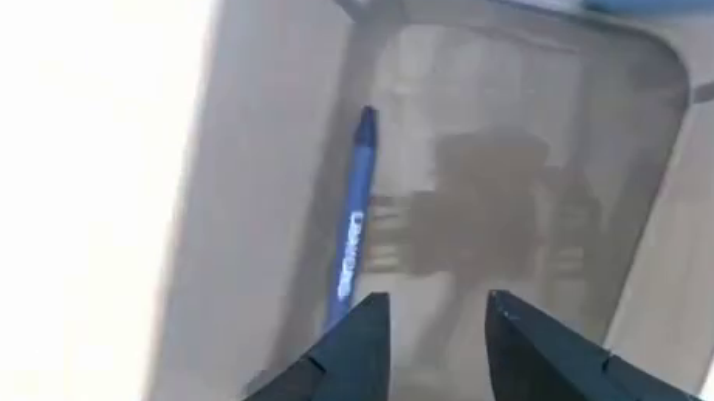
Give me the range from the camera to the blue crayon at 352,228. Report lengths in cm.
approximately 18.9 centimeters
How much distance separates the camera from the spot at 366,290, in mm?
approximately 190 millimeters
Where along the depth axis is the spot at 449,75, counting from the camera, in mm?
approximately 180 millimeters
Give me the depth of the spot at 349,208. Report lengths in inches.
approximately 7.4 inches
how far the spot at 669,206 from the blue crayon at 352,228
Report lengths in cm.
approximately 11.4 centimeters
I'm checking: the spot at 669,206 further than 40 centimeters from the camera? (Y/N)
N
